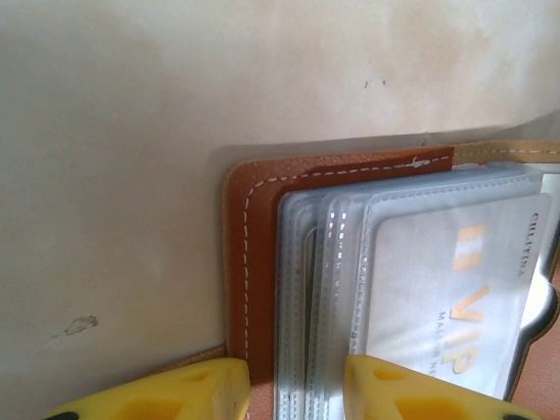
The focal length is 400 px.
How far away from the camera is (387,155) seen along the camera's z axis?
0.285 ft

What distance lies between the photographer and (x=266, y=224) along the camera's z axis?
7.8 cm

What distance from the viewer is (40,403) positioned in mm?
73

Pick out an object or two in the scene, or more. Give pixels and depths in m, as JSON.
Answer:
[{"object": "pale credit card", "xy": [447, 284], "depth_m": 0.095}]

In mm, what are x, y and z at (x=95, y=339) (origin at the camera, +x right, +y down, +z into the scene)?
(-35, 24, 74)

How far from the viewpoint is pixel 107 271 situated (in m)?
0.072

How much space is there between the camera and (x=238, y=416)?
8.9 centimetres

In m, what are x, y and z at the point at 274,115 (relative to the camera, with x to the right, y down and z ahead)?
(-0.001, -0.018, 0.077)

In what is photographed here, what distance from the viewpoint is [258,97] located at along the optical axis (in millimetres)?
74

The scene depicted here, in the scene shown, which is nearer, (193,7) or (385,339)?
(193,7)

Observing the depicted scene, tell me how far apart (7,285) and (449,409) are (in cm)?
7.7

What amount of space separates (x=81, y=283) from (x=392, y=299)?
6.4 cm

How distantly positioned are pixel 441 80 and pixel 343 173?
0.115 feet

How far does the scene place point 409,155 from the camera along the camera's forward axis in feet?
0.294

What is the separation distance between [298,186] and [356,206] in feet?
0.039

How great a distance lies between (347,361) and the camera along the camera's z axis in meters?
0.085

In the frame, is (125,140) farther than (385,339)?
No
